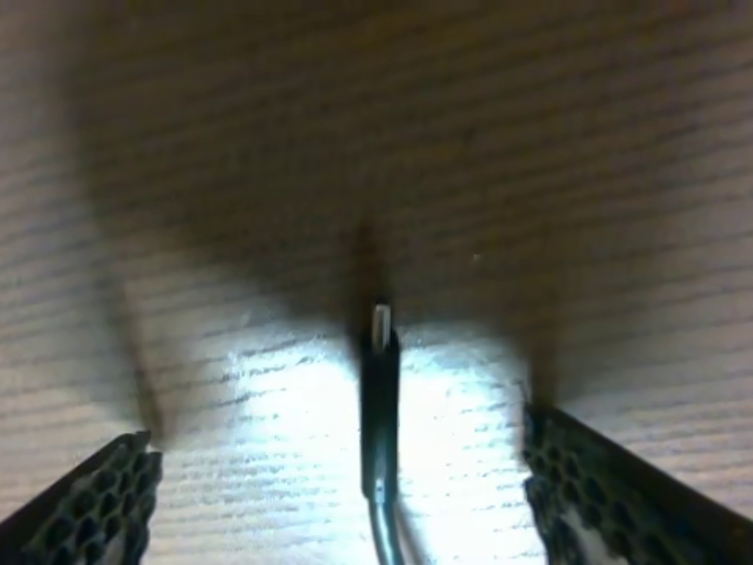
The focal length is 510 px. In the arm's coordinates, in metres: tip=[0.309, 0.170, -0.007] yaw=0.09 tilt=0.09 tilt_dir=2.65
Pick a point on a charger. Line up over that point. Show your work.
Charger: pixel (377, 411)
Where the gripper would land: (321, 457)
Gap right in the picture ≈ 0.009 m
Gap up in the picture ≈ 0.014 m
Picture right, in the arm's axes = (cos(yaw), sin(yaw)) = (cos(0.09), sin(0.09)) = (0.996, 0.090)
Picture up, in the arm's axes = (-sin(yaw), cos(yaw)) = (-0.090, 0.996)
Move = gap right × picture right + gap up × picture up = 0.009 × (0.996, 0.090) + 0.014 × (-0.090, 0.996) = (0.008, 0.015) m
New position = tip + move = (0.309, 0.170) + (0.008, 0.015) = (0.317, 0.185) m
Distance to move = √(0.008² + 0.015²) = 0.017 m
Lined up before the move (within 0.02 m)? 0.017 < 0.02, so yes
